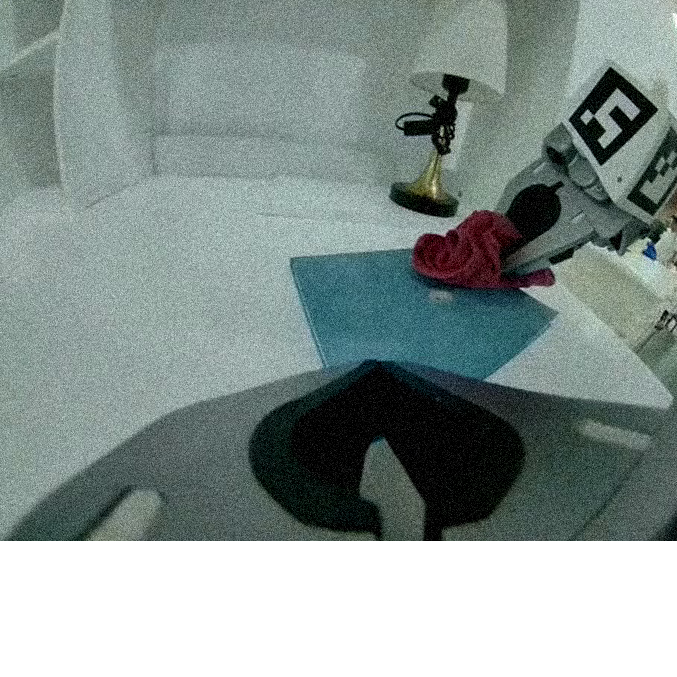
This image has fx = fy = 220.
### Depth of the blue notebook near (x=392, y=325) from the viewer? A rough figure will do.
14 cm

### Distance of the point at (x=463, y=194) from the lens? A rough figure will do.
43 cm

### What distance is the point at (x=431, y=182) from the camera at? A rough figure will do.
35 cm

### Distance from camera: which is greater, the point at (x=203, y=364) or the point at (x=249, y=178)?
The point at (x=249, y=178)

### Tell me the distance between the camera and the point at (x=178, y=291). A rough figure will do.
15 cm

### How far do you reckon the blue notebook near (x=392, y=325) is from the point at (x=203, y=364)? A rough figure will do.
11 cm

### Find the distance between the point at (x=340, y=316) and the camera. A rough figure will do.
14 cm

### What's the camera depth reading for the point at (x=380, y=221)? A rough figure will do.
30 cm

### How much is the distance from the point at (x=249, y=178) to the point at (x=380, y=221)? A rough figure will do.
28 cm

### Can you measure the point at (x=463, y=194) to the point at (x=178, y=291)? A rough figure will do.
52 cm

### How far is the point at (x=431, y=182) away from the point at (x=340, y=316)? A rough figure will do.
32 cm

